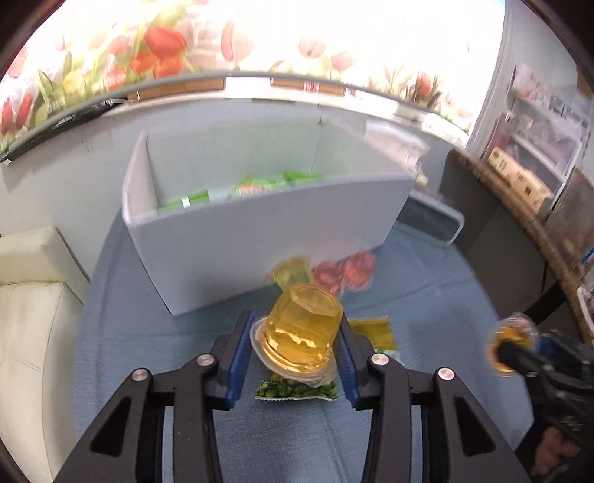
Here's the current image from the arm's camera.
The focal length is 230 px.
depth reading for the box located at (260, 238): 18 cm.
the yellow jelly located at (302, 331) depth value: 9 cm.
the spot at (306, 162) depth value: 38 cm.
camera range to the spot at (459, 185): 66 cm.
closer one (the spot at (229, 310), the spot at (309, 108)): The spot at (229, 310).
